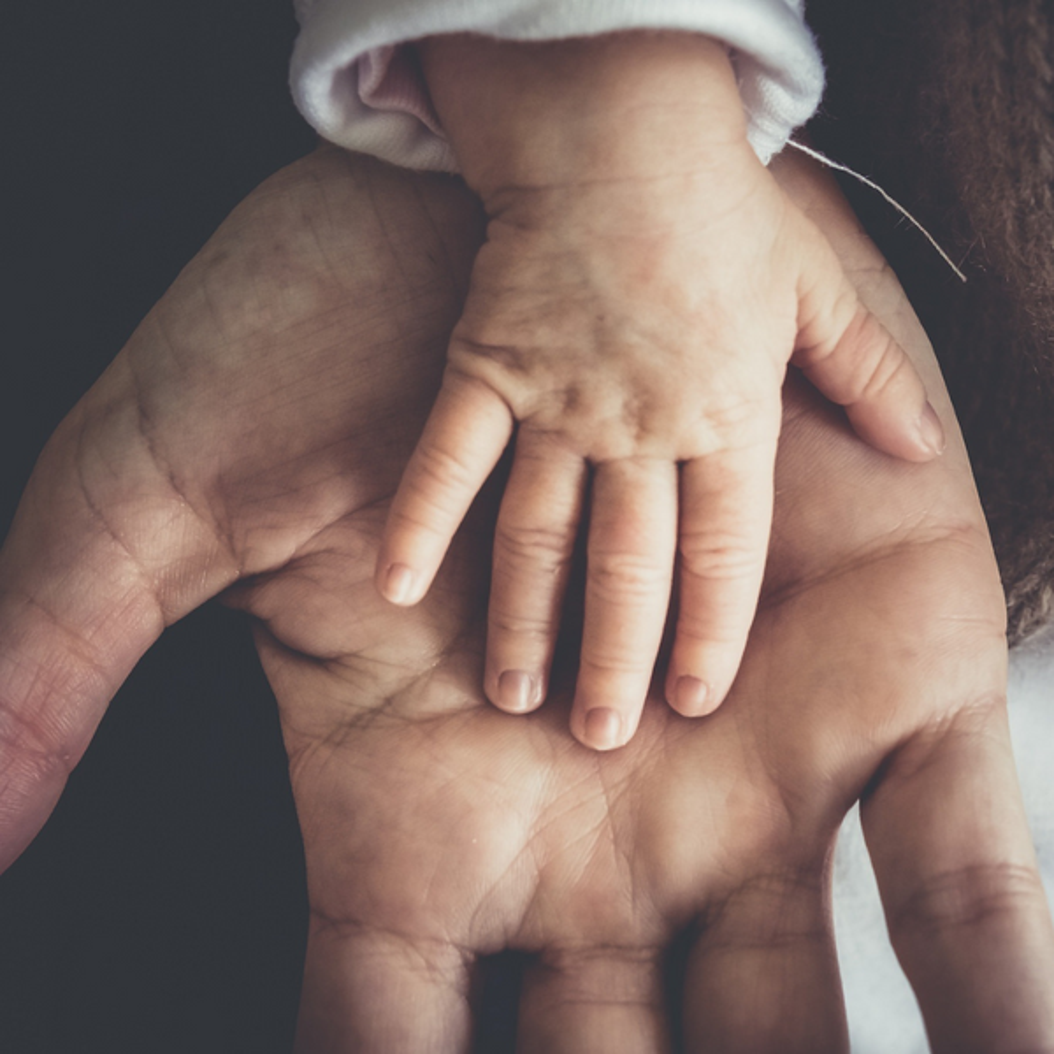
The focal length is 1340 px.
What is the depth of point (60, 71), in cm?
17.7
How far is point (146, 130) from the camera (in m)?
0.180
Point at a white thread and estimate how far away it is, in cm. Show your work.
Pixel: (886, 195)
Endpoints: (791, 139), (965, 276)
Size in pixels = √((965 − 791)² + (276 − 139)²) = 221 px
Real size ≈ 2.6 cm
Depth = focal length × real size / size in pixels = 1340 × 2.6 / 221 = 15.8 cm
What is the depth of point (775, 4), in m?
0.137
